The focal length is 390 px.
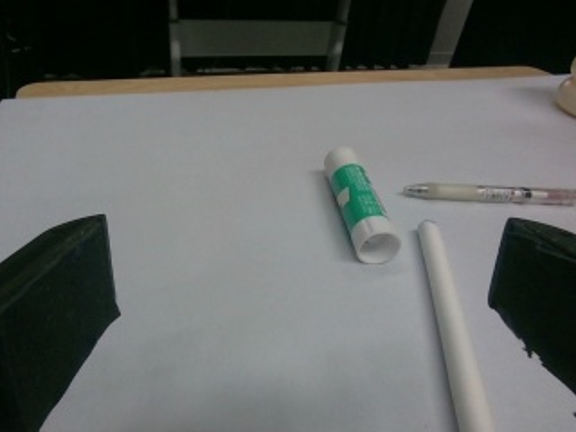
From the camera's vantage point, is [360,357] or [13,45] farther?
[13,45]

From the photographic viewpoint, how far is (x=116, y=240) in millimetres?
215

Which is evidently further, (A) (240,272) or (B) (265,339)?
(A) (240,272)

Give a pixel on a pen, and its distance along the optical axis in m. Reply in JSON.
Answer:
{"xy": [495, 193], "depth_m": 0.296}

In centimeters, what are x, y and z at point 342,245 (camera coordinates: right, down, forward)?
(3.3, 1.8, 23.9)

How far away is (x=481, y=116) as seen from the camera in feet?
1.443

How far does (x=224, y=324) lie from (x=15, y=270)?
5.11 inches

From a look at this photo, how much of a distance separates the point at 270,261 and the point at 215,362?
2.66 inches

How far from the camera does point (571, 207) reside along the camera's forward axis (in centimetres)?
31.0

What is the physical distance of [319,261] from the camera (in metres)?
0.225

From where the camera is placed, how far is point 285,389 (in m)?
0.164

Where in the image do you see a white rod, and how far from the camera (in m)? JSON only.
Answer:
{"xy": [450, 315], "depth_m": 0.196}

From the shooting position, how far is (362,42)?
2.383 metres

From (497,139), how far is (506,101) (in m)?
0.125

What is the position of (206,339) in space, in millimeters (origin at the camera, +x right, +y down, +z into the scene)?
(-38, 57, 177)

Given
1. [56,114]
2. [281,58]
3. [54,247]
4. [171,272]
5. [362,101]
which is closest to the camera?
[54,247]

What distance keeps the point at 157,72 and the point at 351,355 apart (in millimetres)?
1867

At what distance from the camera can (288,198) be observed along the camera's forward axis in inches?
10.62

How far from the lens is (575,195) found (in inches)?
12.21
